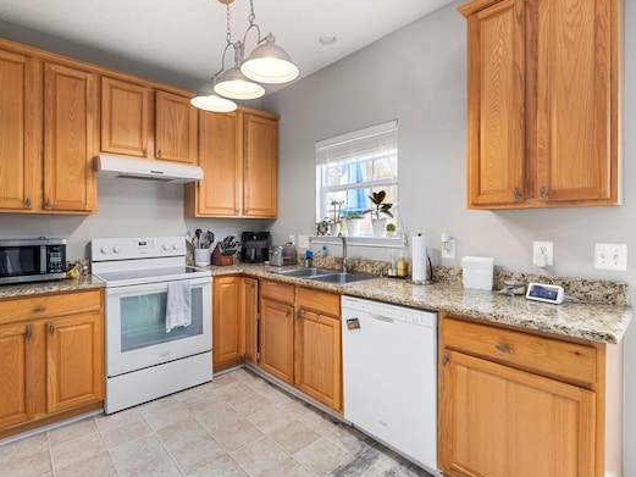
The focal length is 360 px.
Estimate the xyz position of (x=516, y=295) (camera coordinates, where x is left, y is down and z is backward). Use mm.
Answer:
(-1035, 298, -1889)

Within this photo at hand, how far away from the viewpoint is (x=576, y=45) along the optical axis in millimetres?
1569

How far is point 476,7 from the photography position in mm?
1862

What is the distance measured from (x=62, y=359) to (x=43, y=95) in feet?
5.81

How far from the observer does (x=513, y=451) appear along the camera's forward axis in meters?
1.53

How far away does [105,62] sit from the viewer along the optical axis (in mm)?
2988

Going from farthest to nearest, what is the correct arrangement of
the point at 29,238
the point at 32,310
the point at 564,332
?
the point at 29,238 > the point at 32,310 > the point at 564,332

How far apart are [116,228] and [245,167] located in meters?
1.28

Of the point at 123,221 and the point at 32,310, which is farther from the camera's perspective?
the point at 123,221

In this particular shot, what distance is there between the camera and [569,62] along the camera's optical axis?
1.59 meters

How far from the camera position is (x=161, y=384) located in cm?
268

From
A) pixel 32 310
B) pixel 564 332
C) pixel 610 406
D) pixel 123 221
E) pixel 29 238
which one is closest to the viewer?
pixel 564 332

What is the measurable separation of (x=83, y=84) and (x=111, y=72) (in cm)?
22

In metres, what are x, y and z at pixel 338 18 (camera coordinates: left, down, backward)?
(-0.14, -1.51, -2.45)

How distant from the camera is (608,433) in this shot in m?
1.57

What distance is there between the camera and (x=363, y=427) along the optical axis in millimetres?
2152

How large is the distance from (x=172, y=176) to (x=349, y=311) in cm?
183

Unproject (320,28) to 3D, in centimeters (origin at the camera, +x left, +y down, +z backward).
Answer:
(-2, -151, -257)

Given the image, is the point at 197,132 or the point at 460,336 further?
the point at 197,132

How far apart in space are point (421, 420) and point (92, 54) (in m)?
3.58

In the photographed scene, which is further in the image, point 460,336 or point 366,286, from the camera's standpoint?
point 366,286

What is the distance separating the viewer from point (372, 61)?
110 inches

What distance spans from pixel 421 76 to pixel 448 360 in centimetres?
186
